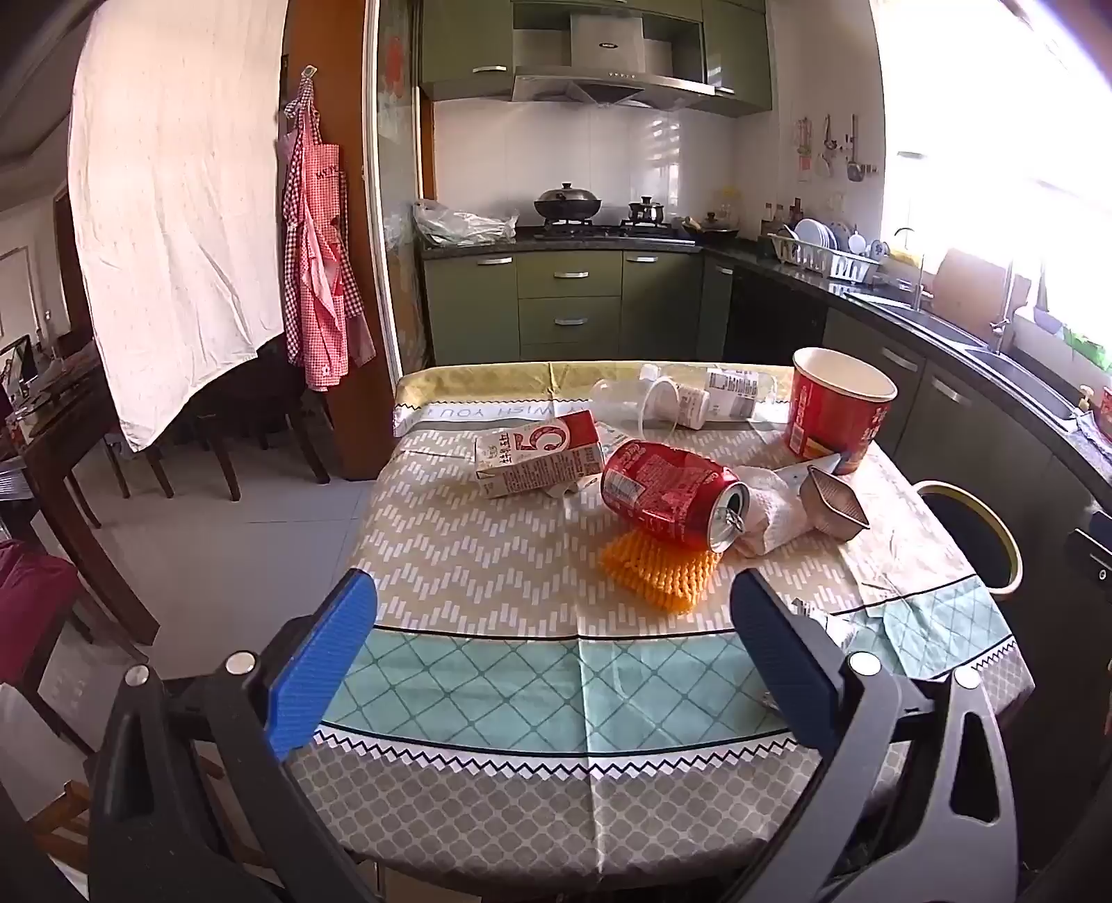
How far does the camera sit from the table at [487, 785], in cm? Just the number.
18.2
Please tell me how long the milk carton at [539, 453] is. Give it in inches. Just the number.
4.3
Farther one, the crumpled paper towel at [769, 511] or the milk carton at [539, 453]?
milk carton
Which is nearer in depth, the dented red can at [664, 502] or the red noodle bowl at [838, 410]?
dented red can
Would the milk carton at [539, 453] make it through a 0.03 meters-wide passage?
No.
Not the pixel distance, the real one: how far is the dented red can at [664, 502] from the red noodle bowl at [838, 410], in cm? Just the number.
23.5
